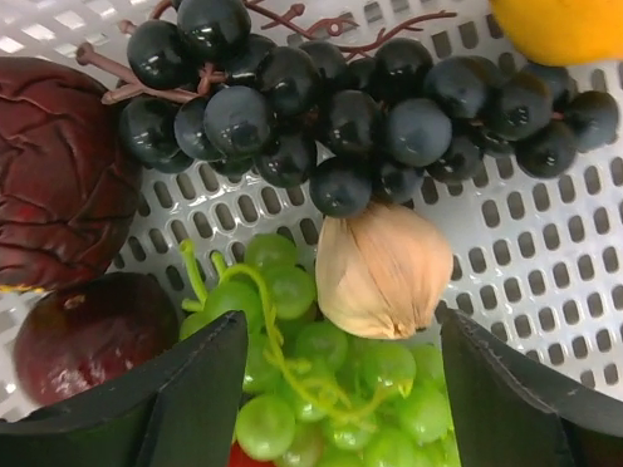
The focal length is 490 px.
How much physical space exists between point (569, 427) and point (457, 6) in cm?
14.9

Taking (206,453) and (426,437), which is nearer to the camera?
(206,453)

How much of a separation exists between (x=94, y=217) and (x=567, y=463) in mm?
140

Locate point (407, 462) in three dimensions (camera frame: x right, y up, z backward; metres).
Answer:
(0.032, -0.078, -0.163)

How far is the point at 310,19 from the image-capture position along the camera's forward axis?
17.2 cm

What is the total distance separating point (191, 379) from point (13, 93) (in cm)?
9.7

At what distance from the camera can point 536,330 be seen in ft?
0.63

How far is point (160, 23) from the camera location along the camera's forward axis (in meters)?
0.14

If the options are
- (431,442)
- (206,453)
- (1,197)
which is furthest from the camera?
(431,442)

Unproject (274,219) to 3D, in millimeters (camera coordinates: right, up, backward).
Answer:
(-15, 5, -194)

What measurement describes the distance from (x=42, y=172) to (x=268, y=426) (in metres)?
0.10

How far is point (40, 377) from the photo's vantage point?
0.16 m

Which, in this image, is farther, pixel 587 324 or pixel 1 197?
pixel 587 324

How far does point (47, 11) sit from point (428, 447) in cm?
18.7

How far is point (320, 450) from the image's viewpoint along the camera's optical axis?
6.46 inches

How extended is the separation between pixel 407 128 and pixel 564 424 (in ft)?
0.29

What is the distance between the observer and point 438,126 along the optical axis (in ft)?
0.45

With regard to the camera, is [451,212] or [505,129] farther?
[451,212]

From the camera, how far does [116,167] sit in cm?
15.8

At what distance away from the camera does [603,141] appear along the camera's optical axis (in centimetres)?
15.1

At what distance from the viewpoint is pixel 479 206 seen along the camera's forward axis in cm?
18.3

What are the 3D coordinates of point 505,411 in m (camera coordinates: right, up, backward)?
(0.036, -0.033, -0.089)

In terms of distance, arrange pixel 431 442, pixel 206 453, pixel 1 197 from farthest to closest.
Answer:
pixel 431 442 > pixel 1 197 > pixel 206 453
